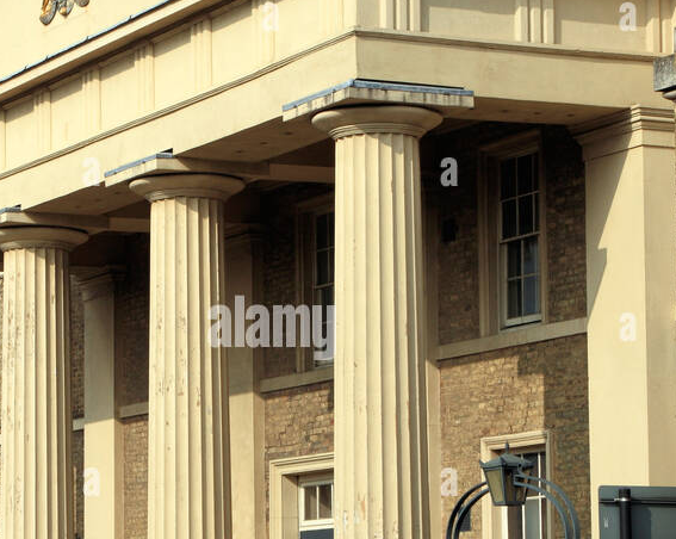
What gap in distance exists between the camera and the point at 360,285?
67.2ft

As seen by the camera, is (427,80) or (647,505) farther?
(427,80)

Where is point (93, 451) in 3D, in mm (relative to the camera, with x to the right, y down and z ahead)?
(-3525, 2619, 31109)

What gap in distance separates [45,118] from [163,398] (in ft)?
15.9

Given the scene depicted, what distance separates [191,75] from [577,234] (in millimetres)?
4448

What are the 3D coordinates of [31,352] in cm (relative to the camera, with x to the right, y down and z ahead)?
(-375, 101, 2643)

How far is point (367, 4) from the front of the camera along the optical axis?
2062 cm

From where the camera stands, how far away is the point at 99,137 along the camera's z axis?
24934mm

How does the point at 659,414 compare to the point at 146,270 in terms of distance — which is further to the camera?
the point at 146,270

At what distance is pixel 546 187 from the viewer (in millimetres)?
23377

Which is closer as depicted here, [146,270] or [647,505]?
[647,505]

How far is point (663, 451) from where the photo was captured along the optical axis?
21.1 m

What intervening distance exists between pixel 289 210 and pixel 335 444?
6.54 meters

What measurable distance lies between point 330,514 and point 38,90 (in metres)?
6.35

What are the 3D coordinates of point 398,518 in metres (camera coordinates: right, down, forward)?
(0.57, 2.31, 20.06)

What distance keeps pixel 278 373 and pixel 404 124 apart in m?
7.68

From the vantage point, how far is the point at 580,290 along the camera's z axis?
22749 mm

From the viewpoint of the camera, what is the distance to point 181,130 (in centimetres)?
2334

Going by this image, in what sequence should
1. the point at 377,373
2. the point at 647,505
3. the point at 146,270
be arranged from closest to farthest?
the point at 647,505 < the point at 377,373 < the point at 146,270

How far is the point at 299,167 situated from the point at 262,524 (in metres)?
5.39

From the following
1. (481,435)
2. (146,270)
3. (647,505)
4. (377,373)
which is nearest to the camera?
(647,505)

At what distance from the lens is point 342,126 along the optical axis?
2077 centimetres

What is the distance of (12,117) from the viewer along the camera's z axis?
1070 inches
